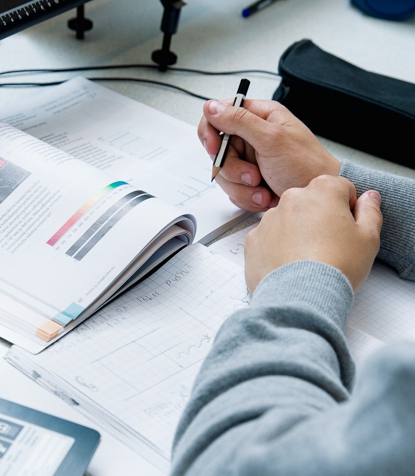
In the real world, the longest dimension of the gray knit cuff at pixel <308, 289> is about 69 mm.
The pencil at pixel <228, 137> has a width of 8 mm.
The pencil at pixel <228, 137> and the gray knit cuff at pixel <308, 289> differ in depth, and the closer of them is the gray knit cuff.
